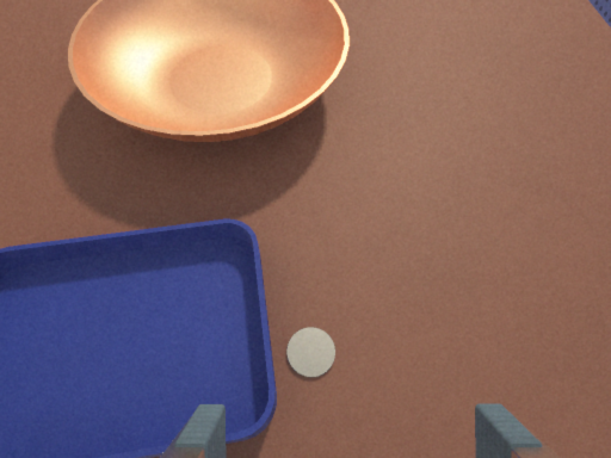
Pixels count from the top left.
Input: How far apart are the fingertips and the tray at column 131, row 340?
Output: 13.1 cm.
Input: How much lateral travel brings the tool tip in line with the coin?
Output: Left: 1.3 cm.
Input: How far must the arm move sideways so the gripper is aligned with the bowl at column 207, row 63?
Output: Left: 9.8 cm.
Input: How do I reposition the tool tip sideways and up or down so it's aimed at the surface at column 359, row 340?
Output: Right: 1.3 cm, up: 0.7 cm.
